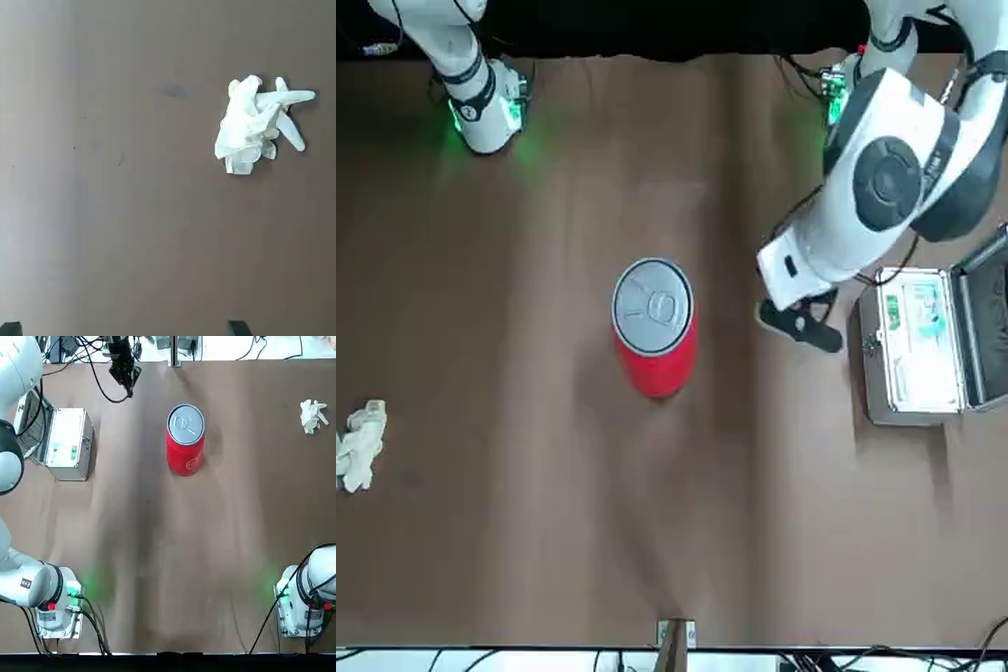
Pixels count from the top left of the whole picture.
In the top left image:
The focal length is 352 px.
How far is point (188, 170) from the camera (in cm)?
60.4
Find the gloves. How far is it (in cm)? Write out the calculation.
Location: (254, 126)
Edge pixels: (222, 119), (300, 134)
Apparent span = sqrt((300 - 222)**2 + (134 - 119)**2) = 79 px
True span ~ 13.1 cm
Distance = focal length * true span / apparent span = 352 * 13.1 / 79 = 58.4 cm
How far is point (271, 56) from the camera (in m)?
0.576
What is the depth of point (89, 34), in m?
0.591
